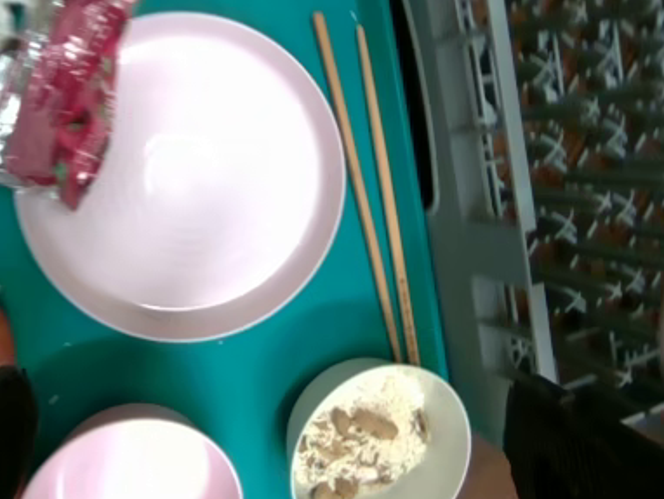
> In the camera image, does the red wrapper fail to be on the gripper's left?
No.
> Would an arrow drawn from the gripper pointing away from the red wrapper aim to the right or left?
Right.
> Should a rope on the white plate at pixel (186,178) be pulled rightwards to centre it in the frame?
Yes.
